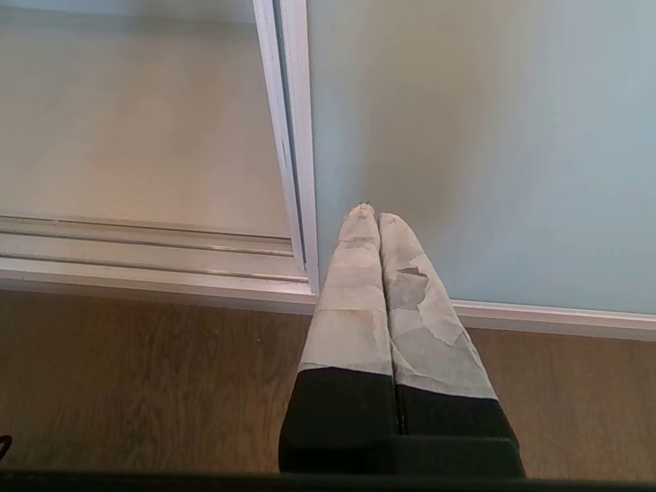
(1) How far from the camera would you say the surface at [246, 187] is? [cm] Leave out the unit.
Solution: 75.2
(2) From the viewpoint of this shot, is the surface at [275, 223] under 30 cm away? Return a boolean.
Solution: False
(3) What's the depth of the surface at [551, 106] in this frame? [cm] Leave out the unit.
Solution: 30.1
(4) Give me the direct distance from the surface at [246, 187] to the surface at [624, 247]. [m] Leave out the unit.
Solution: 0.550
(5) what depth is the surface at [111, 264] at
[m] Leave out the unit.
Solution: 0.695
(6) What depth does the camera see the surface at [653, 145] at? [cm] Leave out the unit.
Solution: 32.8
